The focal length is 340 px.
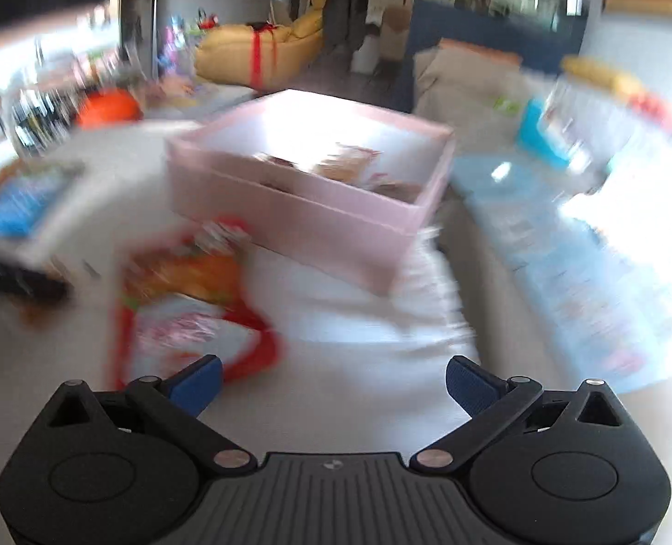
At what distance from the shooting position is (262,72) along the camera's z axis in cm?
159.2

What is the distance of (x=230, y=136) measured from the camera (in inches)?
11.55

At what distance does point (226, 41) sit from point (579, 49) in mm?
1924

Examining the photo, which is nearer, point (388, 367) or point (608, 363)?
point (388, 367)

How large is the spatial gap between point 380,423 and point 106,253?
0.225 m

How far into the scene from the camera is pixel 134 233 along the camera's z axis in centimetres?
24.1

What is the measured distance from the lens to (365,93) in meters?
2.724

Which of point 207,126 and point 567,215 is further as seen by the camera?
point 567,215

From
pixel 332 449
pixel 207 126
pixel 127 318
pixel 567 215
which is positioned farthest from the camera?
pixel 567 215

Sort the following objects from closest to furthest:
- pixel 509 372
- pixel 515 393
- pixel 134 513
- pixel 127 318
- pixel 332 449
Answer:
1. pixel 134 513
2. pixel 515 393
3. pixel 332 449
4. pixel 127 318
5. pixel 509 372

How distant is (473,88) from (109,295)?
163.9 cm

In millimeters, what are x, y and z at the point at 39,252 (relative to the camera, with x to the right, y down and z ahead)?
(-248, -18, 208)

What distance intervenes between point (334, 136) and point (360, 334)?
0.260 m

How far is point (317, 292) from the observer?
8.57 inches

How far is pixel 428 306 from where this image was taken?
218 millimetres

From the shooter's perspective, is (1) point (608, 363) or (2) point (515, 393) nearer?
(2) point (515, 393)

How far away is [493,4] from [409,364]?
6.857 ft

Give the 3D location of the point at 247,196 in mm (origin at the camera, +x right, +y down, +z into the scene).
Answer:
(-58, -51, 219)

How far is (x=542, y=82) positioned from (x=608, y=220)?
4.059ft

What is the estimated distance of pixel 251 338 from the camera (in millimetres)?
167

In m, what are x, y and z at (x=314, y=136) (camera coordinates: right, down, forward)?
(-0.025, -0.159, 0.378)

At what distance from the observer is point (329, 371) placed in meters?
0.176

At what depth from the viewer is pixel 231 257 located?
0.210 m
